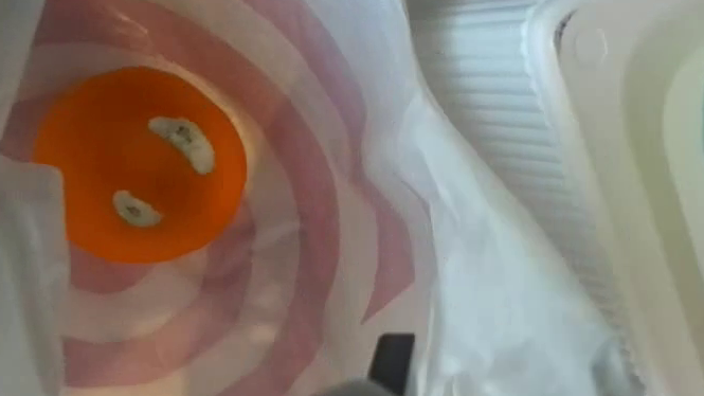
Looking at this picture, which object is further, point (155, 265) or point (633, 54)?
point (155, 265)

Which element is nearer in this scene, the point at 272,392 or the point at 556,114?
the point at 556,114

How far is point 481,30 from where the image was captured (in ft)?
0.877

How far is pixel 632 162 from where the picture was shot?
0.263 m

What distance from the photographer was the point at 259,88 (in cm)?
34.2

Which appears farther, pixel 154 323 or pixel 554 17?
pixel 154 323

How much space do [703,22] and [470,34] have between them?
8.5 cm

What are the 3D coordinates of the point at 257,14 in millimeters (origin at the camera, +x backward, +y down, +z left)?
(-322, -72, 35)

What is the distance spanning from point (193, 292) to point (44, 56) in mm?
114

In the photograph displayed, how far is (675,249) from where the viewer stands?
0.279 m

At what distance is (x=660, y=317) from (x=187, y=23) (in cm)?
21.9

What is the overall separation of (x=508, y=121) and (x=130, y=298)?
18.8 cm

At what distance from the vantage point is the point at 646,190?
268mm

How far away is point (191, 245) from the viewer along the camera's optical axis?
35.0 centimetres

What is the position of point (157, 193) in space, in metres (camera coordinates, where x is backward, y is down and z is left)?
(-0.342, -0.001, 0.079)

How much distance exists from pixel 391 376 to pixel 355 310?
0.258 m

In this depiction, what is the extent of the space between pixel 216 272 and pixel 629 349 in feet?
0.620

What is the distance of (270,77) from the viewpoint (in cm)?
33.7

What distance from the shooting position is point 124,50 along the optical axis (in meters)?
0.333

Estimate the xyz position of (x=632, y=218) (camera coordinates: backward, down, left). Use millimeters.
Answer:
(-264, 7, -99)

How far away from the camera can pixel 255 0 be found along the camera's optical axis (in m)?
0.319
